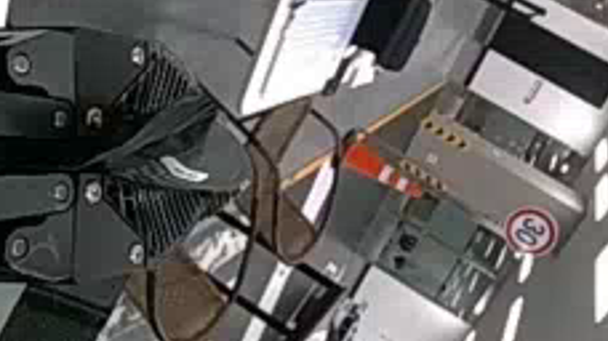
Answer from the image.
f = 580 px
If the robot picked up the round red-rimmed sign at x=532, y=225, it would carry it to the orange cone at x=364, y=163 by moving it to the left in the frame.
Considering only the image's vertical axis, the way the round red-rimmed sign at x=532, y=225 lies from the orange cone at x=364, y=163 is down.
